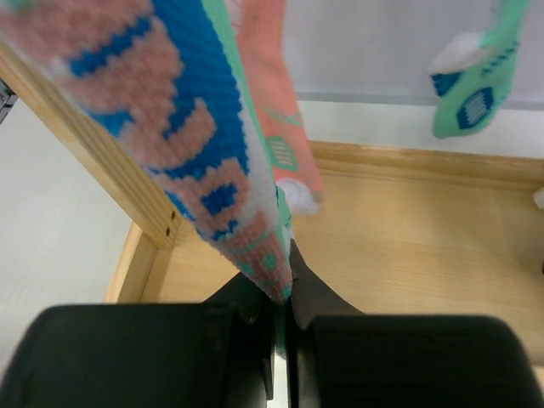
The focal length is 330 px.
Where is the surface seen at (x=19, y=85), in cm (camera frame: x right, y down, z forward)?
(-14.2, -6.6, 18.2)

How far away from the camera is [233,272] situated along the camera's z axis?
373 mm

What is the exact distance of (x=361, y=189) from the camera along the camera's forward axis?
1.370 ft

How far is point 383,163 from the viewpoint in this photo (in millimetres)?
400

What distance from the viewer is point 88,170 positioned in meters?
0.254

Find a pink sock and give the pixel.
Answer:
(274, 94)

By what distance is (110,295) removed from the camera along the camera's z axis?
1.047ft

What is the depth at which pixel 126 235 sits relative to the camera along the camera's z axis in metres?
0.407

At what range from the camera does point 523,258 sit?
0.362 meters

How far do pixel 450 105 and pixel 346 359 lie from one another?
35.1 centimetres

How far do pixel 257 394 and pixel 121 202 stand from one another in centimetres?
26.7

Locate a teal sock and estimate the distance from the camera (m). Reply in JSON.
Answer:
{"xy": [476, 76], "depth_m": 0.283}

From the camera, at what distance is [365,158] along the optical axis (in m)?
0.397

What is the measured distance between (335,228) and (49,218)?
1.193 feet

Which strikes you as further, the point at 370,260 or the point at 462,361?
the point at 370,260

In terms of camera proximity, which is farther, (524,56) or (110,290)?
(524,56)

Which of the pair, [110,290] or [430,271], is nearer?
[110,290]

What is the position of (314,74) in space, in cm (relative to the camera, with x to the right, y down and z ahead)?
(5.8, -19.7, 50.0)

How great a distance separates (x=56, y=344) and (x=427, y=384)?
1.40 inches
